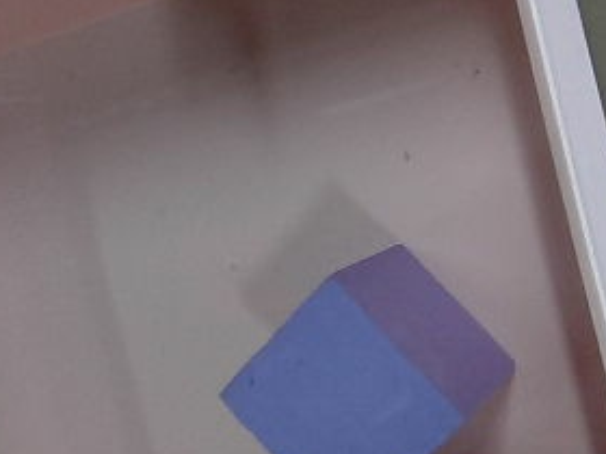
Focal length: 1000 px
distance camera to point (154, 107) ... 41 cm
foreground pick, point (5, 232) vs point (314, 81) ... point (314, 81)
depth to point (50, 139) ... 43 cm
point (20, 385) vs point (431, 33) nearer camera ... point (431, 33)
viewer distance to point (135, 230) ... 42 cm
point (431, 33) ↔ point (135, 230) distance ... 15 cm
